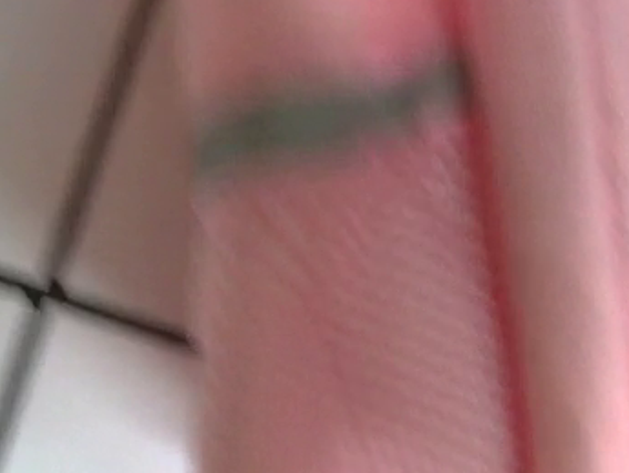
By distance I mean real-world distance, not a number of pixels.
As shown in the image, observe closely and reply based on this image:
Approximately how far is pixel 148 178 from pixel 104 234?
0.62 inches

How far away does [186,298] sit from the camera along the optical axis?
0.511ft

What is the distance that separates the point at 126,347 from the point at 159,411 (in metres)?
0.016

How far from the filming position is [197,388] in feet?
0.504

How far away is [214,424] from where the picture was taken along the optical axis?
14.6 cm

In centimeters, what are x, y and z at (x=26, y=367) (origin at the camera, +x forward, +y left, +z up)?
(13.4, 5.6, -2.6)

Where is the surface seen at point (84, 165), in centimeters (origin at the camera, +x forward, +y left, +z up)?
(14.3, 4.7, 1.4)

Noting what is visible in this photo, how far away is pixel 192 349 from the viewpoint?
0.156 m

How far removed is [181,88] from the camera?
157 millimetres

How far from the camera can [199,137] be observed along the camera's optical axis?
15.2 cm

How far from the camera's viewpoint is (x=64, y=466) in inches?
5.43

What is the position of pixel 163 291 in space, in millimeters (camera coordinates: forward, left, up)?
(152, 33, -12)

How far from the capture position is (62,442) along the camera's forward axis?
13.8 cm

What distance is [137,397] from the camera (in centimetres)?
14.8

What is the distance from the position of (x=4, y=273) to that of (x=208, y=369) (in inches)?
1.80
